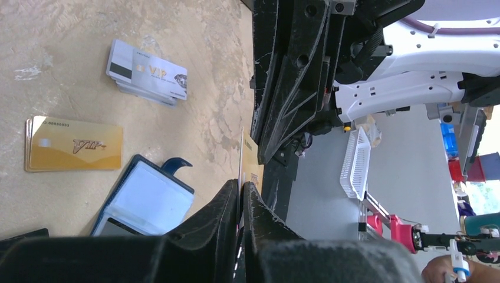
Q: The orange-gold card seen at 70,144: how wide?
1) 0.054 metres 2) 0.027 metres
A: 1
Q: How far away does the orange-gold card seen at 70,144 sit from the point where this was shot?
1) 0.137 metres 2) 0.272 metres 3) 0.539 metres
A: 2
